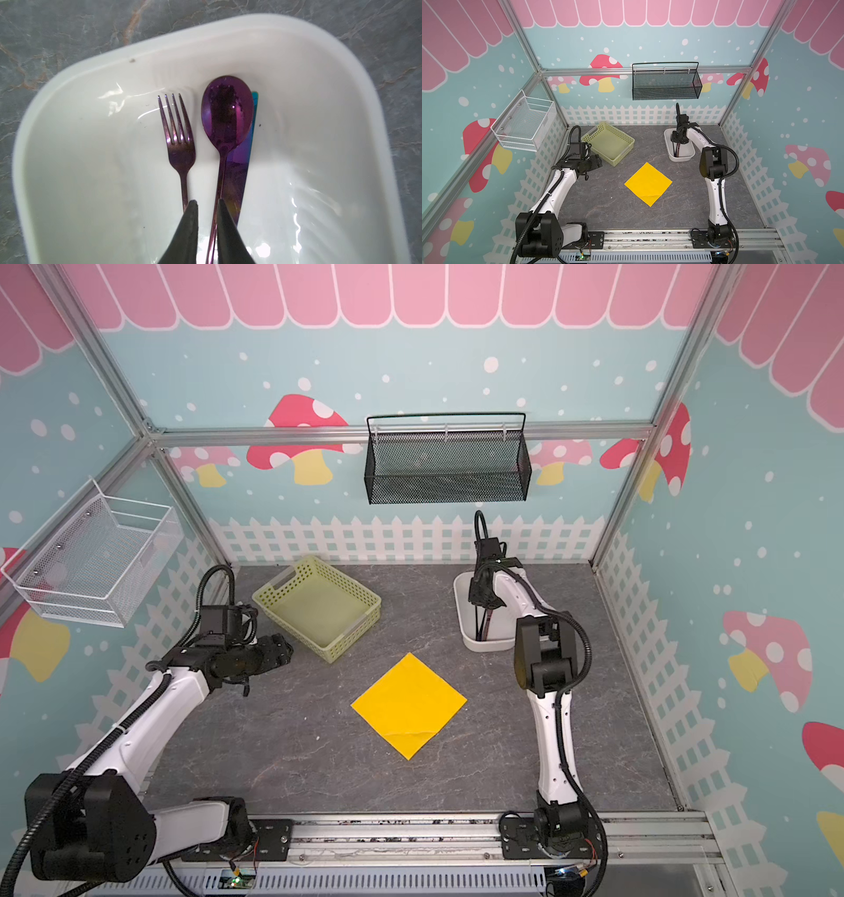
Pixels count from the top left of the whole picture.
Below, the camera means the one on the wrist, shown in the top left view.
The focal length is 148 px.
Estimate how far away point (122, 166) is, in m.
0.126
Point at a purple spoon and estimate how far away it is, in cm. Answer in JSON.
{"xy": [228, 114], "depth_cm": 9.8}
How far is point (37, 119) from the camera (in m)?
0.069
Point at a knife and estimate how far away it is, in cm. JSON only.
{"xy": [242, 173], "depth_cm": 12.2}
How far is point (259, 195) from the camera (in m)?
0.124
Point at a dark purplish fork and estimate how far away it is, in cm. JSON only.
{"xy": [180, 150], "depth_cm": 12.4}
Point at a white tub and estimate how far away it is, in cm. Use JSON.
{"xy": [91, 68], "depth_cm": 6.5}
